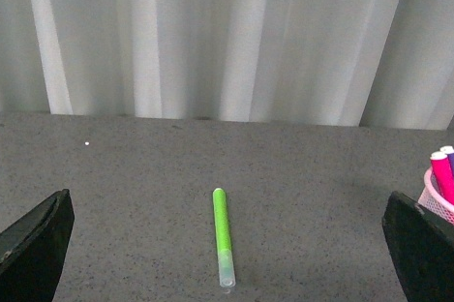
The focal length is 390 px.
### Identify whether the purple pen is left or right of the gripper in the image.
Right

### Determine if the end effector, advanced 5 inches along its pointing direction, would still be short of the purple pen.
Yes

